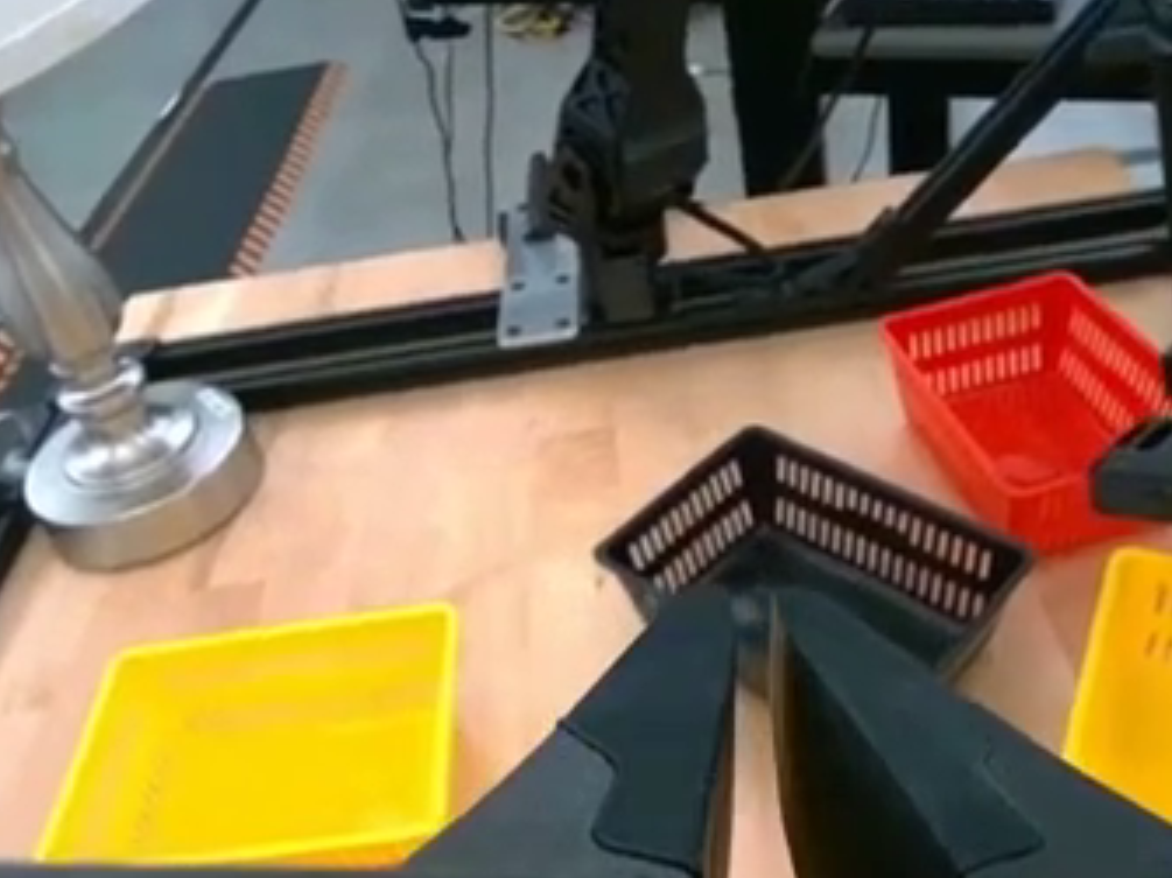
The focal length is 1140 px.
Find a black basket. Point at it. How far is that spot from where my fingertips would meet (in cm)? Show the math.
Where the fingertips would meet: at (747, 646), depth ~ 11.0 cm
Black basket: at (778, 519), depth ~ 55.6 cm
Ahead = object depth - fingertip depth = 55.6 - 11.0 = 44.6 cm
Right of the fingertips ~ 5.6 cm
Down from the fingertips ~ 1.6 cm
Total distance = sqrt(ahead**2 + right**2 + down**2) = sqrt(44.6**2 + 5.6**2 + 1.6**2) = 45.0 cm
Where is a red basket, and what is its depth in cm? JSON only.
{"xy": [1026, 369], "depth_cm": 62.2}
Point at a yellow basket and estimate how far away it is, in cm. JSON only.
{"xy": [264, 753], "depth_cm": 49.1}
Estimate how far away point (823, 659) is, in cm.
8.6
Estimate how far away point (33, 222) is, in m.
0.548
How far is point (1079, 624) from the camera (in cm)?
49.1
